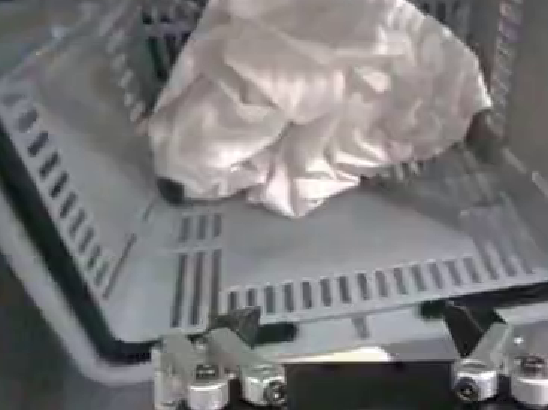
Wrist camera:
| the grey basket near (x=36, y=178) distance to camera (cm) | 35 |
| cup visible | no |
